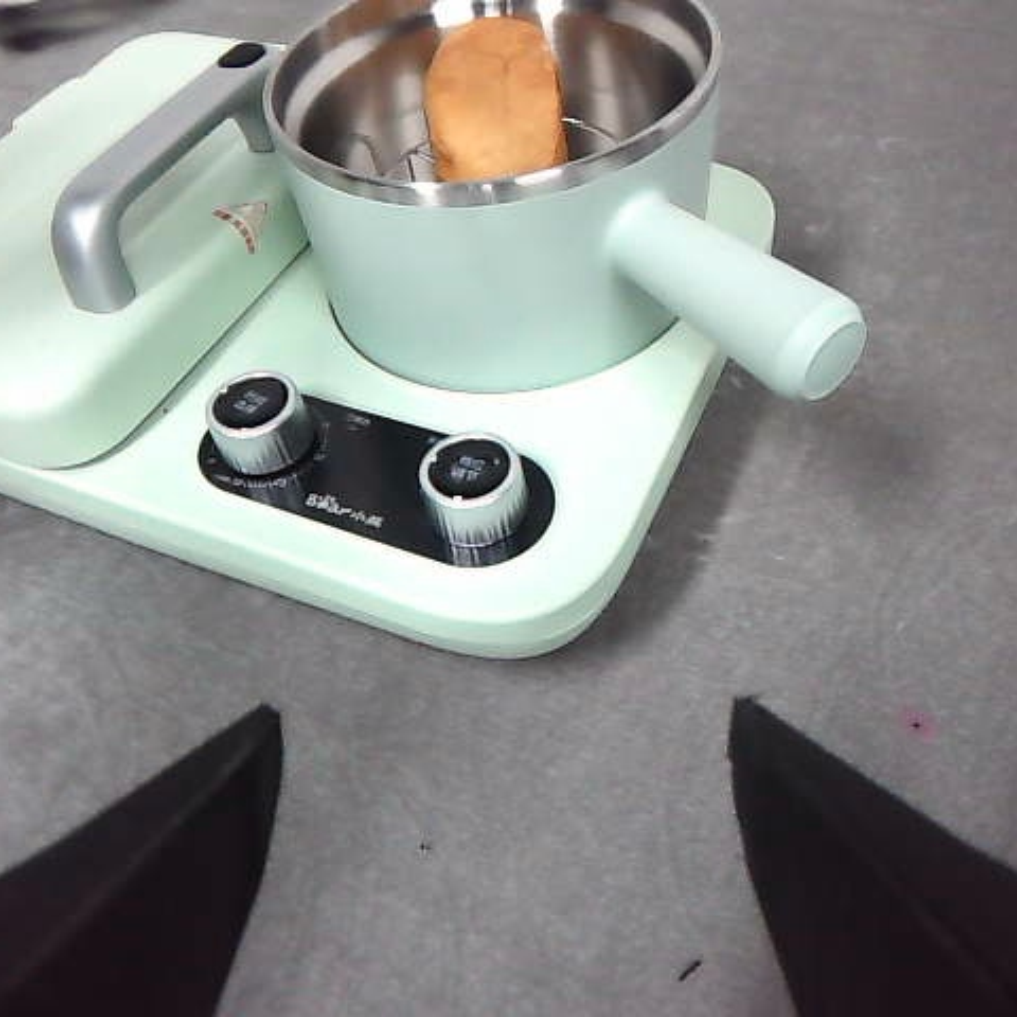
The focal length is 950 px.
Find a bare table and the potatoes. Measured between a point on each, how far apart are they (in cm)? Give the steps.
Bare table: at (992, 638), depth ≈ 32.6 cm
Potatoes: at (494, 96), depth ≈ 32.8 cm
Difference in the image plane ≈ 25.1 cm
Depth difference = 32.8 - 32.6 = 0.2 cm
Straight-line distance = √(difference in the image plane² + depth difference²) = √(25.1² + 0.2²) = 25.1 cm
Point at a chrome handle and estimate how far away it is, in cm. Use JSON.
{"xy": [123, 166], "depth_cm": 34.4}
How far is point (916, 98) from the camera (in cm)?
54.4
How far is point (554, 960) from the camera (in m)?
0.277
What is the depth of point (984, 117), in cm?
52.4
